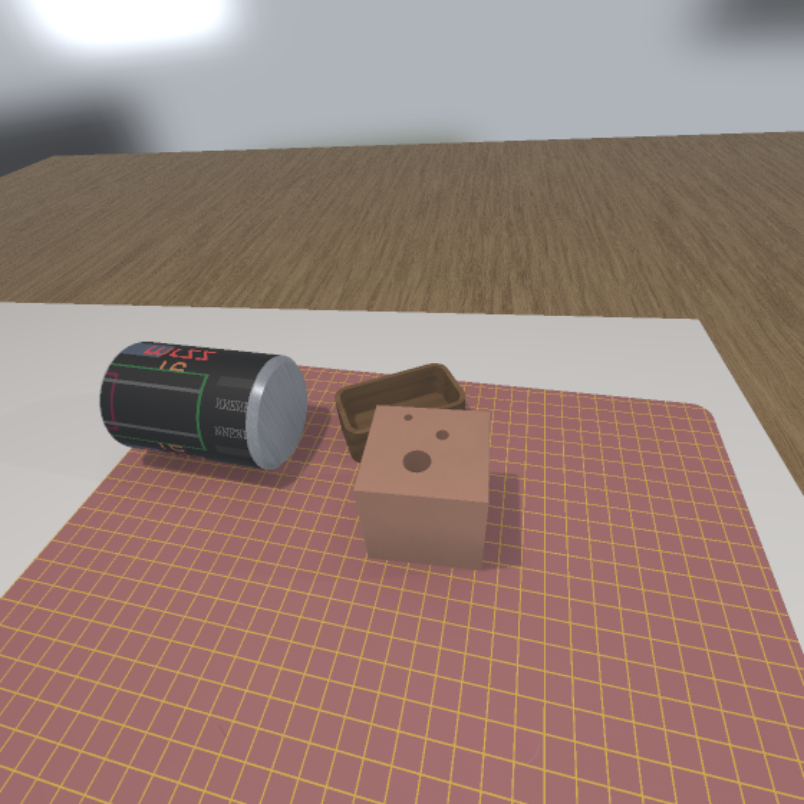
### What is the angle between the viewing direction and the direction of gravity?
47°

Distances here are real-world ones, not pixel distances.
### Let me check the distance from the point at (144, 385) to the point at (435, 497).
7.5 inches

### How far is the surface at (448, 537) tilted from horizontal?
90°

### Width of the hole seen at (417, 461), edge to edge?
0.6 inches

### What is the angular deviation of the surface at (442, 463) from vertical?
90°

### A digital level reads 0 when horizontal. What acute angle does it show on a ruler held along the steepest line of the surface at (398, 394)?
89°

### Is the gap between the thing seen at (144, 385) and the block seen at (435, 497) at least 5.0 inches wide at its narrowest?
no

